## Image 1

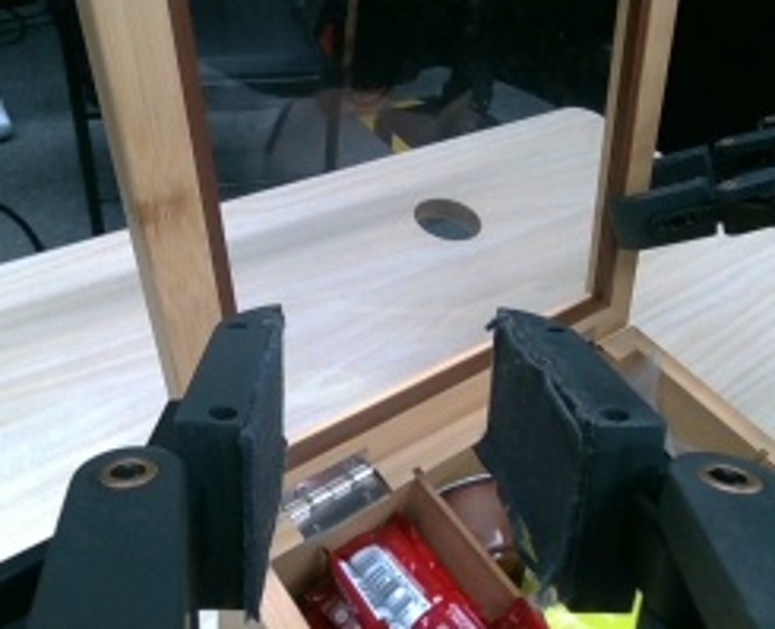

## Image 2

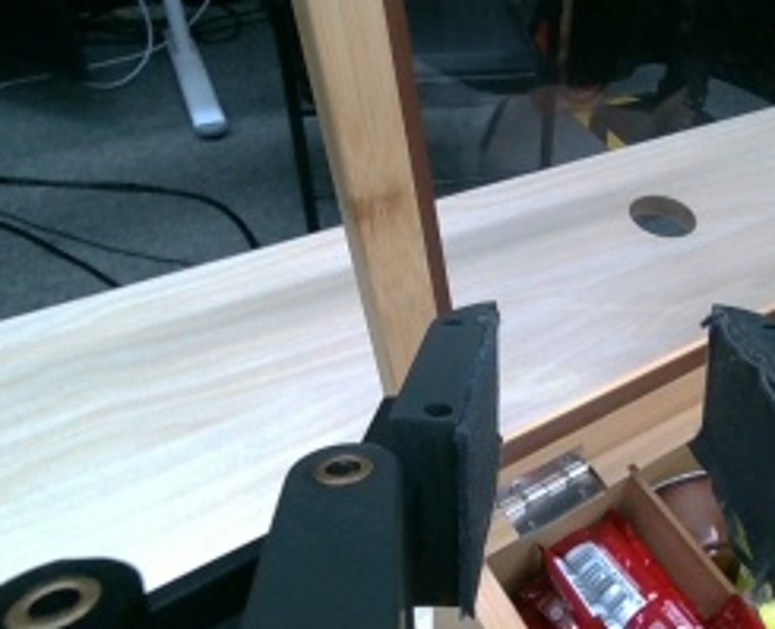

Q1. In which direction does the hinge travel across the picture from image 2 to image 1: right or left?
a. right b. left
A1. b

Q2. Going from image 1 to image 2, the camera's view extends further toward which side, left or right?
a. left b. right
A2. a

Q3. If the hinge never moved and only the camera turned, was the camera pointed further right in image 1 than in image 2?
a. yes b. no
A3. a

